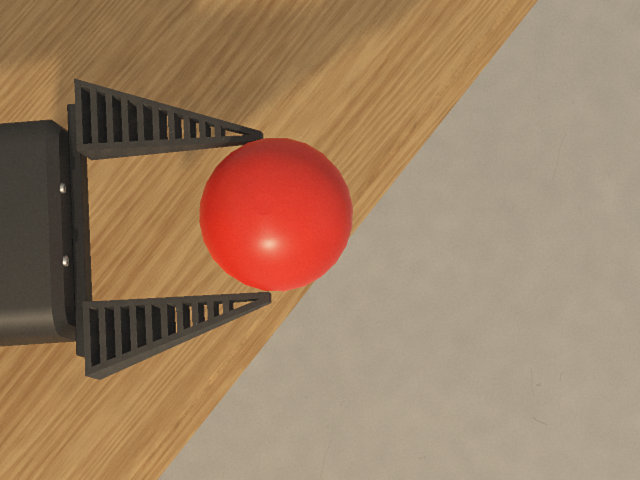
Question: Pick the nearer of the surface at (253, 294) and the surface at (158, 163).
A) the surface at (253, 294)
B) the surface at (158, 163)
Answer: A)

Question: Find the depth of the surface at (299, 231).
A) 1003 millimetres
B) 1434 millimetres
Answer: A)

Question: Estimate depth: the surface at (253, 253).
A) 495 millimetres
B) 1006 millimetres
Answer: B)

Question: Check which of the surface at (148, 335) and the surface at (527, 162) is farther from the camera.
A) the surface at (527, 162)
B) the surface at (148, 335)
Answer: A)

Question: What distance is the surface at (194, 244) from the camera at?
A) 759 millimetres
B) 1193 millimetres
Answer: B)

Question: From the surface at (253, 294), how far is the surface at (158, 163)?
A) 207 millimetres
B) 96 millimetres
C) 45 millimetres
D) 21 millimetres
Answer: A)

